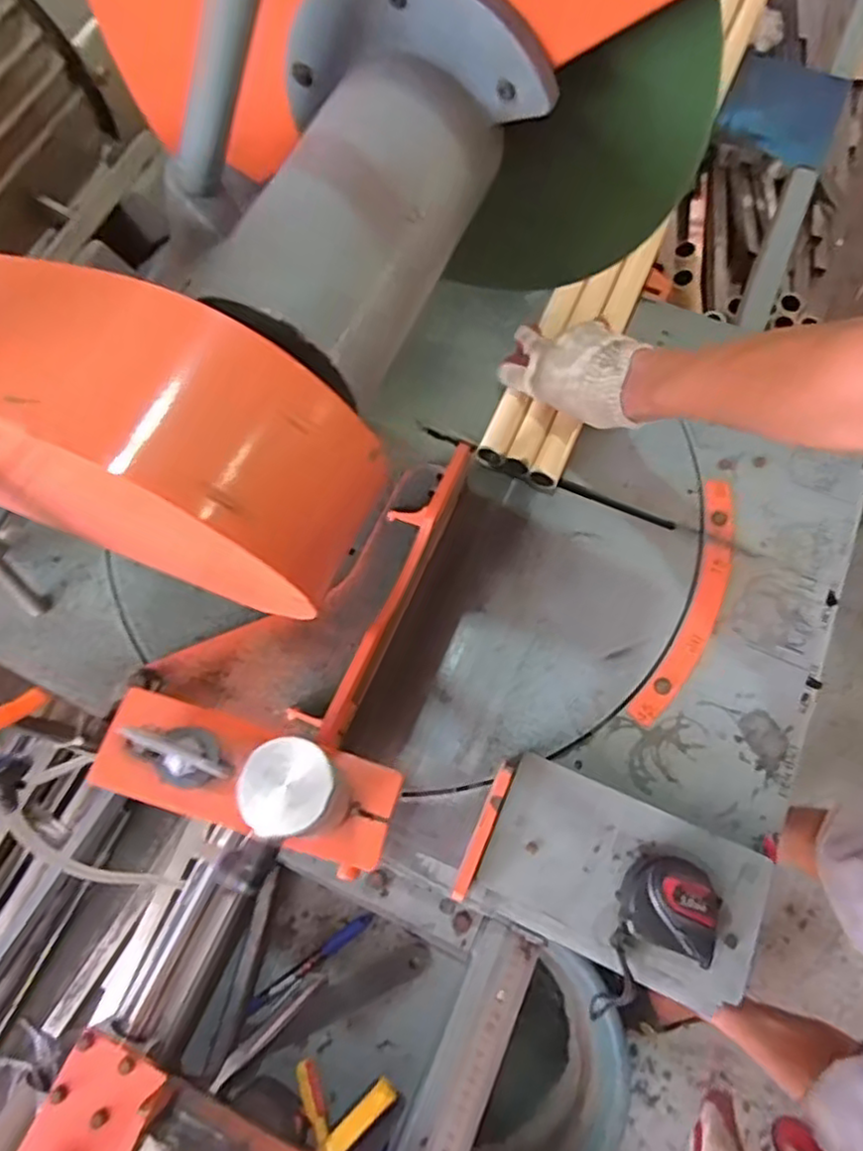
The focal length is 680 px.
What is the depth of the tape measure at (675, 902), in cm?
48.5
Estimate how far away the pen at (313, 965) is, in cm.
61.1
